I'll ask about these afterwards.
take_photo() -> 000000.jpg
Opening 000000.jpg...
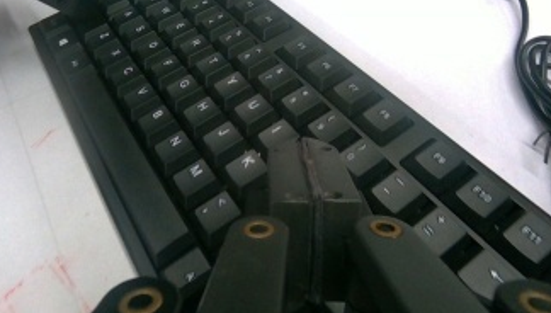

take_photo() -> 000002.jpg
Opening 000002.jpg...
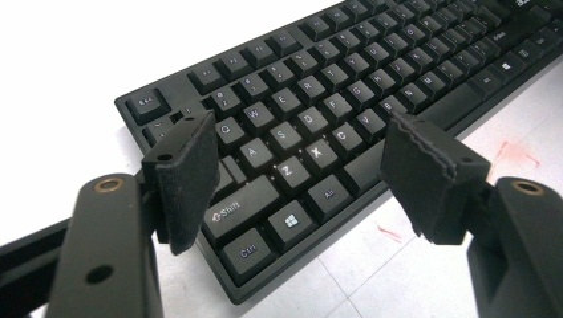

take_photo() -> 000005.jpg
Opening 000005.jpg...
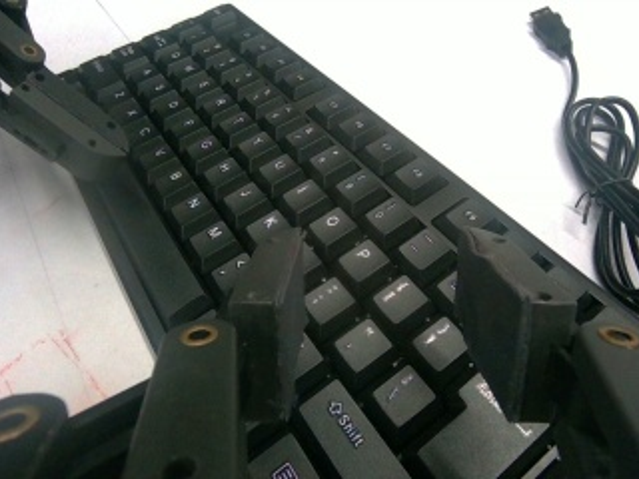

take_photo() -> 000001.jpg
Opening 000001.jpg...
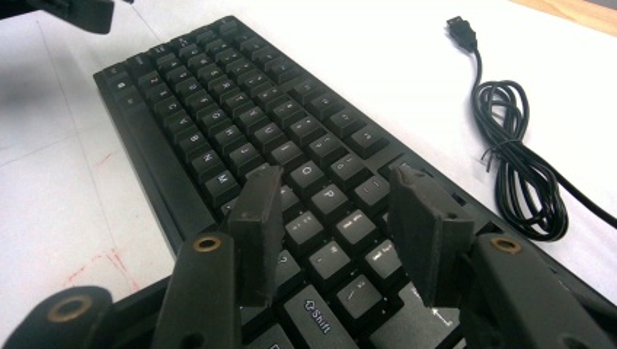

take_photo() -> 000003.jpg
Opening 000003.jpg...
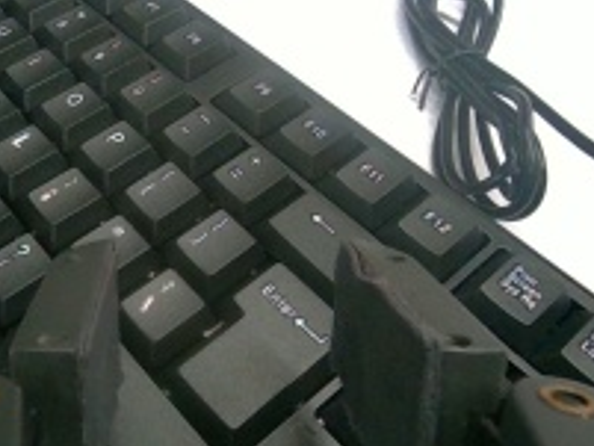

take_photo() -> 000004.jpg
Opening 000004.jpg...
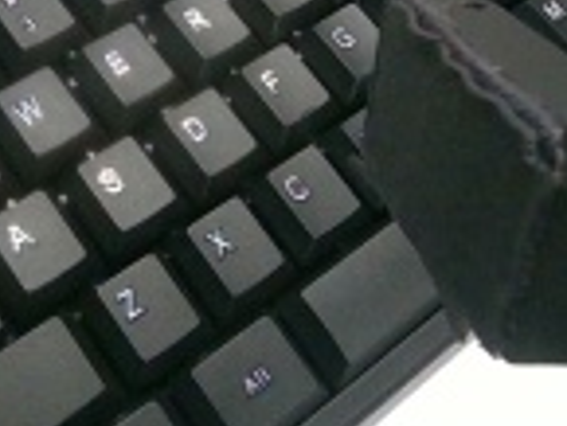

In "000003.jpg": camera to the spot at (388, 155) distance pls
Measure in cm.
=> Somewhere near 16.7 cm.
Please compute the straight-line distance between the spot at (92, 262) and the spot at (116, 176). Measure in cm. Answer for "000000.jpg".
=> About 3.7 cm apart.
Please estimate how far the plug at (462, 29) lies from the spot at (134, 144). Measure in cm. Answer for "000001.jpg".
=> Best guess: 26.5 cm.
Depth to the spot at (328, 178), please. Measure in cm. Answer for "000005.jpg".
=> 17.4 cm from the camera.
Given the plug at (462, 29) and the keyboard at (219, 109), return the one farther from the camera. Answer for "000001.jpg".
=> The plug is the more distant one.
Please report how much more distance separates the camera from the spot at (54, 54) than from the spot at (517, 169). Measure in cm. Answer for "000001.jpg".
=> Around 12.7 cm, I think.
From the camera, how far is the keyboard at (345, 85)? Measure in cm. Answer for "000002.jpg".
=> Estimated at 17.9 cm.
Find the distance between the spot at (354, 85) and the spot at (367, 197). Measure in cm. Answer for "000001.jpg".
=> Around 11.8 cm.
